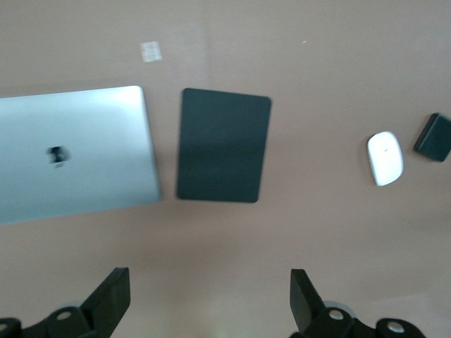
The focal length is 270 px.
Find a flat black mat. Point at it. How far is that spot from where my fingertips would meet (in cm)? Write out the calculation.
Where the fingertips would meet: at (210, 275), depth ≈ 16.4 cm
Flat black mat: at (223, 145), depth ≈ 50.9 cm
Forward = object depth - fingertip depth = 50.9 - 16.4 = 34.5 cm
Right of the fingertips ≈ 0.3 cm
Down from the fingertips ≈ -11.2 cm
Distance = √(forward² + right² + down²) = √(34.5² + 0.3² + (-11.2)²) = 36.3 cm
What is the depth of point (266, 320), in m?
0.63
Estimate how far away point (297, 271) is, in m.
0.14
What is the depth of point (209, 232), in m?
0.55
